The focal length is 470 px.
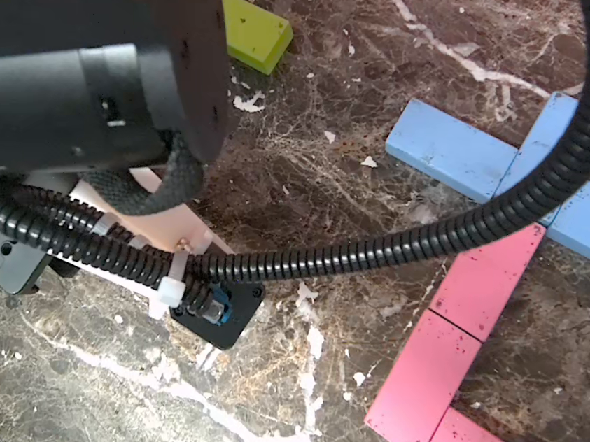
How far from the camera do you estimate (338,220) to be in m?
0.27

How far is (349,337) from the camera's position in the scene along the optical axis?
257 millimetres

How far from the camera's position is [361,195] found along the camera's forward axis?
0.27 m

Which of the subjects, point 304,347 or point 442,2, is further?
point 442,2

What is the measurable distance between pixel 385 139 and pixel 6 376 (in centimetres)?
27.1

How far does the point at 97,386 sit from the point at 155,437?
47 mm

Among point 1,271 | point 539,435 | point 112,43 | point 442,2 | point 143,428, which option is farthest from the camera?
point 442,2

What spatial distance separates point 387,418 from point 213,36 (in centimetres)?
18.7

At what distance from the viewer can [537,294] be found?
0.24m

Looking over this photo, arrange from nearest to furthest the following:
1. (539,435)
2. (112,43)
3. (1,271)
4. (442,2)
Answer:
(112,43)
(1,271)
(539,435)
(442,2)

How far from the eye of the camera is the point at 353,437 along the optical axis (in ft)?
0.81

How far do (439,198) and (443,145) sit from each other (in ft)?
0.09

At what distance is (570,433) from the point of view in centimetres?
23.0

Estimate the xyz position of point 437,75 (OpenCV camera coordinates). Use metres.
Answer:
(0.082, -0.079, 0.280)

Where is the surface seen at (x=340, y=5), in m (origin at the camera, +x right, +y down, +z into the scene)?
(0.028, -0.129, 0.302)

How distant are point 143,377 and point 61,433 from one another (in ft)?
0.20

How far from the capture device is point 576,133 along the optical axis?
0.317 feet

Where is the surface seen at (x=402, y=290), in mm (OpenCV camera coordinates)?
(56, 34, 257)

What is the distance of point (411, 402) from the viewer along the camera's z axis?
0.758 ft

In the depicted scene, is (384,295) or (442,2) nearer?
(384,295)

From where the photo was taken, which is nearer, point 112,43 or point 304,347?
point 112,43

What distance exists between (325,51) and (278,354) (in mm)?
174

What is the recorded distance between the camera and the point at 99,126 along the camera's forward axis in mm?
100
